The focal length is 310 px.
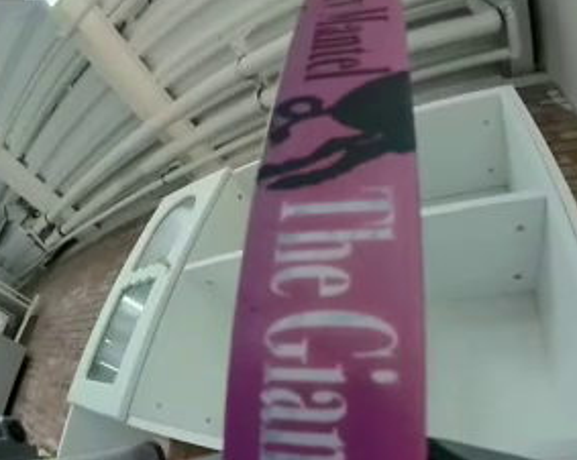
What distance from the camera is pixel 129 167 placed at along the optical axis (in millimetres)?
2106

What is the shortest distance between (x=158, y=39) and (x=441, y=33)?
1.621m

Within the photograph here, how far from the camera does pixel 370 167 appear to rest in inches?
3.07

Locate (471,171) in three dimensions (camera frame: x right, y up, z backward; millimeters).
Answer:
(433, 155, -660)

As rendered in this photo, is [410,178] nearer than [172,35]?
Yes

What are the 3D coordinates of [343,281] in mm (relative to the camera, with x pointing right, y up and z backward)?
(12, -11, -65)

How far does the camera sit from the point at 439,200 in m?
0.743

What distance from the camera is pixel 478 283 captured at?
0.482 metres

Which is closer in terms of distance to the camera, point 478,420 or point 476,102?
point 478,420

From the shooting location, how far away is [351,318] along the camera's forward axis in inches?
2.40

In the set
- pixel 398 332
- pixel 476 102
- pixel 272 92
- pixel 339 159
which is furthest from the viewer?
pixel 272 92

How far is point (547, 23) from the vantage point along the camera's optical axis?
0.857m

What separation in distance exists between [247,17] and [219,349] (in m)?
1.663

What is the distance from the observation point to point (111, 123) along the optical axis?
2347 mm

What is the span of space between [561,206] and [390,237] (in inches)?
15.13

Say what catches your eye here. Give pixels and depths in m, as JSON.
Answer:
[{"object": "slim magenta paperback book", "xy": [323, 294], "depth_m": 0.065}, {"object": "white cubby shelf", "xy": [518, 271], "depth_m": 0.428}]

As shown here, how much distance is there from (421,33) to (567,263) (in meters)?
1.097

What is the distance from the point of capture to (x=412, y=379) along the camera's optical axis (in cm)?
5.1
